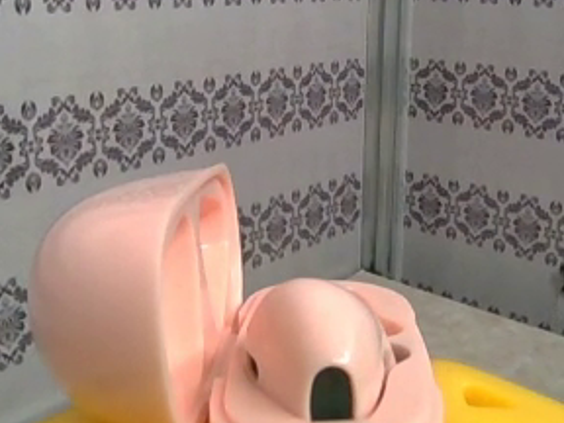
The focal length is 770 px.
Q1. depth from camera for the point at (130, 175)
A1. The camera is 65.9 cm from the point at (130, 175).

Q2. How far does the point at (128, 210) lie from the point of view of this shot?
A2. It's roughly 7.1 cm from the lens.

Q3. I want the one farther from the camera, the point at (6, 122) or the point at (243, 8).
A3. My answer is the point at (243, 8).

